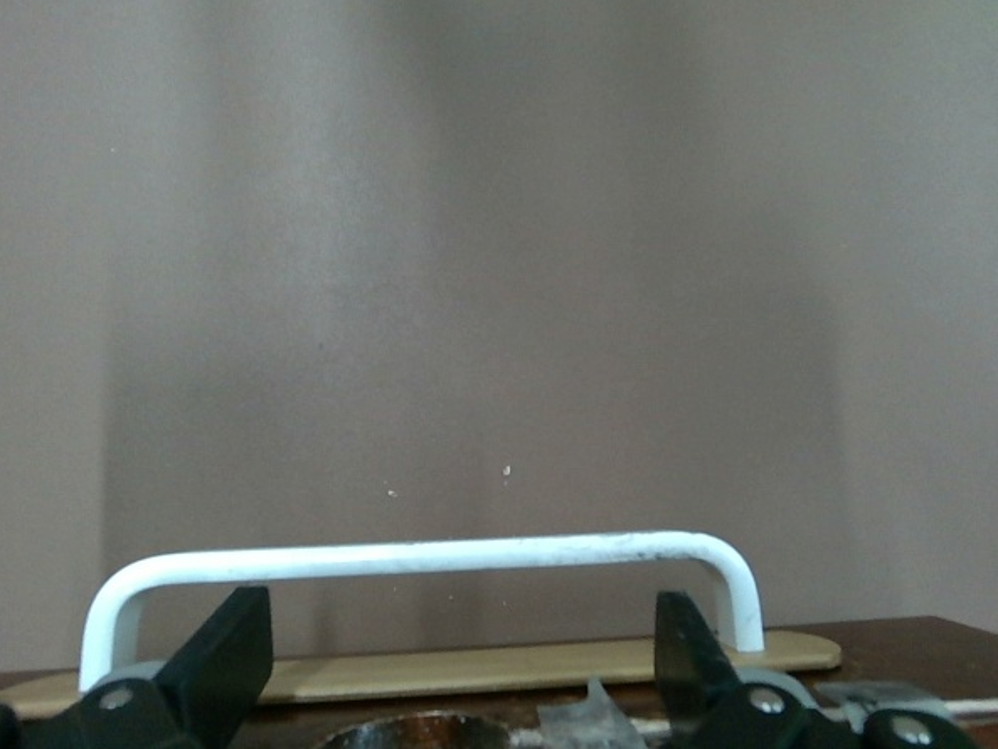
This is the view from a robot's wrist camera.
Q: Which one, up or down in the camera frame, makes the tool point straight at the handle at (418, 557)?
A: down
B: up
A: B: up
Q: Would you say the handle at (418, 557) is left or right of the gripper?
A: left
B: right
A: A: left
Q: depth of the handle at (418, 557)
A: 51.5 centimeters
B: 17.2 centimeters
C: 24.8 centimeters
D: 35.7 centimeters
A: B: 17.2 centimeters
